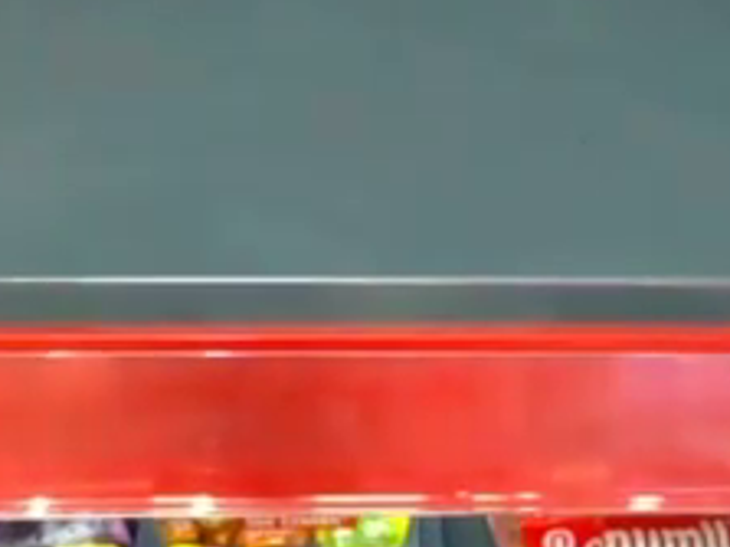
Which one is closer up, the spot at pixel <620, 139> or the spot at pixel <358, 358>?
The spot at pixel <358, 358>
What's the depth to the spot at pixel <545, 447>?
19 cm
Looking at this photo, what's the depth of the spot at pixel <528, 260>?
19 cm
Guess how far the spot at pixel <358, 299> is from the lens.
18 cm
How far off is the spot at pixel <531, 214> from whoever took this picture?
20 cm
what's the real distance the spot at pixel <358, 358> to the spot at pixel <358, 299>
1 cm
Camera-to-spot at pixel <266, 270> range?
18 cm
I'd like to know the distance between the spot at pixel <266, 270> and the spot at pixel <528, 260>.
4 cm
